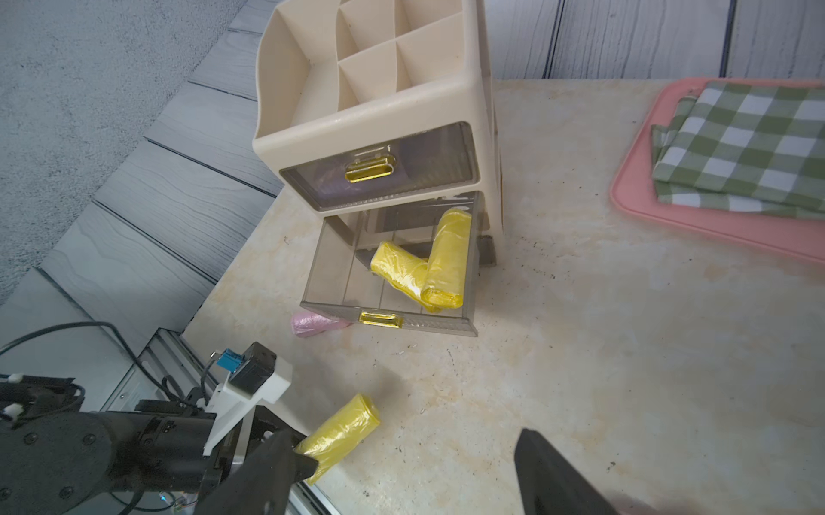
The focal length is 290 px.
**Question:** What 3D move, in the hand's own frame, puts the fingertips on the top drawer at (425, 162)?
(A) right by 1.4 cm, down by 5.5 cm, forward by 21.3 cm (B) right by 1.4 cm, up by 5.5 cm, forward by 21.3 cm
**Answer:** (B) right by 1.4 cm, up by 5.5 cm, forward by 21.3 cm

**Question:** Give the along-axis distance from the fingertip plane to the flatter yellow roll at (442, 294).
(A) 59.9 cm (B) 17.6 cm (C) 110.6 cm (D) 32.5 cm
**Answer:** (B) 17.6 cm

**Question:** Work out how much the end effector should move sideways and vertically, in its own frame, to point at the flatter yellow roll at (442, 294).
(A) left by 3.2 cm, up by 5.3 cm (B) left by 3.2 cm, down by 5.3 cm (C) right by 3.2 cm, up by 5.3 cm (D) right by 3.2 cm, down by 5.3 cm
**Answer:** (D) right by 3.2 cm, down by 5.3 cm

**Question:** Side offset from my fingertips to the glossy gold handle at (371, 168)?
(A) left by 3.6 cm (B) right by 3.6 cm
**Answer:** (A) left by 3.6 cm

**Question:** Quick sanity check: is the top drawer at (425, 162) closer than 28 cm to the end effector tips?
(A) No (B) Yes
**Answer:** (B) Yes

